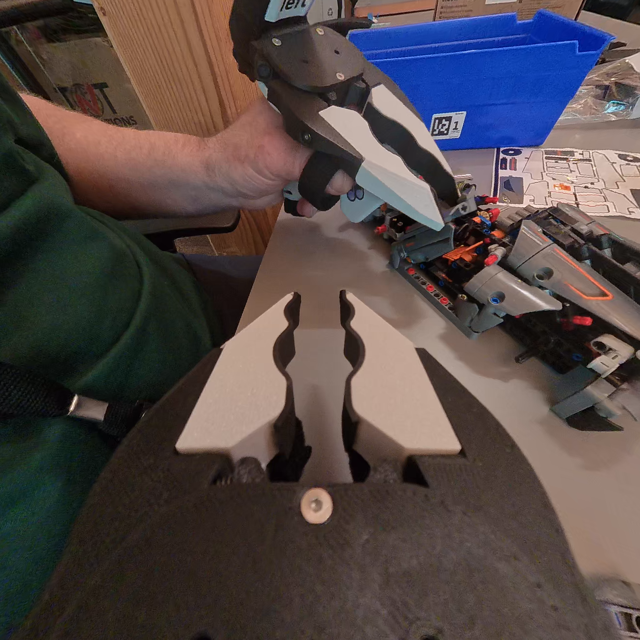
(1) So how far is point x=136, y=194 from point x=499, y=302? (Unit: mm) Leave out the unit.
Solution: 331
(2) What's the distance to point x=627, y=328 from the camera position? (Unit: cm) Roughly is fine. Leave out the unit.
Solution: 14
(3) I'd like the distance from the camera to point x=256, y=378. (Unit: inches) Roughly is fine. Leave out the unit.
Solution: 3
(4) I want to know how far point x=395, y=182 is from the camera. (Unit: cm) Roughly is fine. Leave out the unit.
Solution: 16
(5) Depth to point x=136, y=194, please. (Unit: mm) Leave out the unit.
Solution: 266
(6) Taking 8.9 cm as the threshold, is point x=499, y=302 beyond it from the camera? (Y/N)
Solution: Y
